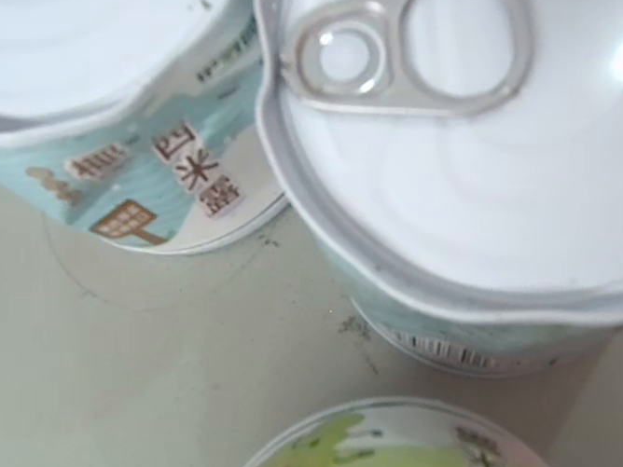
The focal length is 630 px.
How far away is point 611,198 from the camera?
0.245 ft

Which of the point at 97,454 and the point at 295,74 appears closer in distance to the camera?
the point at 295,74

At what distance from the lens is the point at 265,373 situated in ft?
0.46

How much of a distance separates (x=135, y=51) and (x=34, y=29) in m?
0.02

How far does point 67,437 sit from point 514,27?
122 millimetres

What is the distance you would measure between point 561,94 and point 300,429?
86 mm

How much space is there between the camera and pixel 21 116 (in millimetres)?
97

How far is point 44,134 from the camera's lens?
9.5cm

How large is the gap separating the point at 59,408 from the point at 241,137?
72mm

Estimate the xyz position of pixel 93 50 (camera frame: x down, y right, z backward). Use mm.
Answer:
(-25, -31, -97)

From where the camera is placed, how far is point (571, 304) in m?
0.07

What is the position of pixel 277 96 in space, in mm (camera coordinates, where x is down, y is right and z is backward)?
(-17, -4, -88)

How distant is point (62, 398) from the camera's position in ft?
0.48

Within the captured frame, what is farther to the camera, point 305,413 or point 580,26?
point 305,413

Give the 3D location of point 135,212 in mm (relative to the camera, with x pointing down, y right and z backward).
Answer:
(-3, -34, -128)

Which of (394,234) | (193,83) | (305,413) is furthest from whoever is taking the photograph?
(305,413)

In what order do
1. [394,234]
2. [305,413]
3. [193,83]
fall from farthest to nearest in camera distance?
[305,413]
[193,83]
[394,234]

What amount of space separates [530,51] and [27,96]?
0.07 metres

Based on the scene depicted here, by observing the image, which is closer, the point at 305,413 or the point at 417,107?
the point at 417,107

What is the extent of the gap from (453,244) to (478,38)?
27 millimetres

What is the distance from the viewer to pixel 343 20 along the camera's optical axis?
8.9 cm

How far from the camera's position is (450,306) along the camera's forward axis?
7.5 cm

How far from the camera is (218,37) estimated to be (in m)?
0.10
